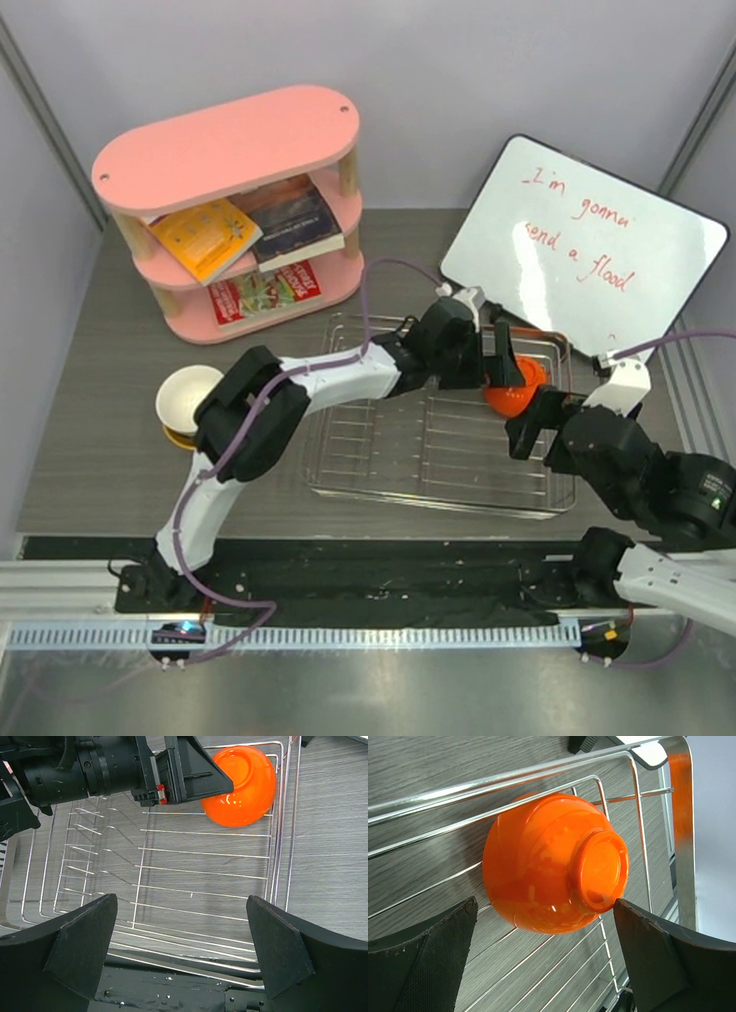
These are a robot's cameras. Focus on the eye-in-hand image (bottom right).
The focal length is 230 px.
> How far does the bowl located at <552, 865> lie from the point of view of this shot, in cm? Answer in a sentence.
From where the picture was taken, the bowl located at <552, 865> is about 12.4 cm away.
> What's the minimum gripper opening that fits around the bowl located at <552, 865>, in cm? Answer in a sentence.
To fit around the bowl located at <552, 865>, the fingers should spread 9.2 cm.
